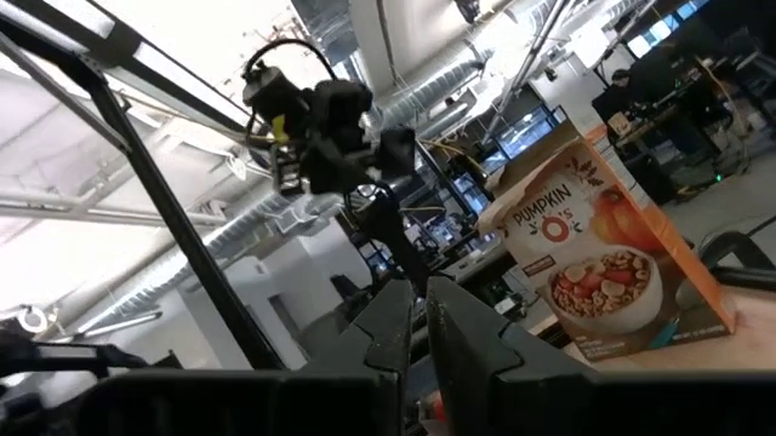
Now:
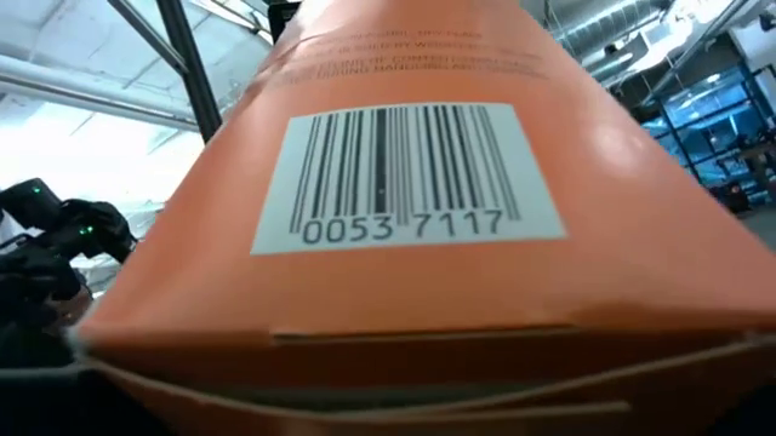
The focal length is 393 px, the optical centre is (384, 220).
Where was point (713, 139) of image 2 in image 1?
hidden
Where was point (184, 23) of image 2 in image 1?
[125, 114]
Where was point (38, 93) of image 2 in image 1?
out of view
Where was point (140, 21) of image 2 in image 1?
[92, 115]
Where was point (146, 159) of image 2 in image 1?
out of view
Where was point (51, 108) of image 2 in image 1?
out of view
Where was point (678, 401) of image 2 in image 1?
on the gripper
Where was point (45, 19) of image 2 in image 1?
out of view
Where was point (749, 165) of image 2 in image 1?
hidden
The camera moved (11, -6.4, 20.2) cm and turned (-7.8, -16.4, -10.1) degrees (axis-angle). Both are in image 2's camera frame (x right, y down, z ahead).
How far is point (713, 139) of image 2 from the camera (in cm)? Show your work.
Same point in image 1: hidden, so can't triangulate
Depth ≈ 410.6 cm
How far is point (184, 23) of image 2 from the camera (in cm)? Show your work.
Same point in image 1: (125, 114)
Lens distortion: small
Corrected for the turn = (125, 114) rotated by (7.8, 16.4, 10.1) degrees = (279, 40)
Parallax in x = 279 - 184 = 95 px
Pixels from centre = 279 - 384 = -105 px
Depth = (focal length · move right - pixels from centre · move ahead) / parallax = (393 · 11 - (-105) · 20.2) / 95 = (4323 - (-2121)) / 95 = 6444 / 95 = 67.8 cm
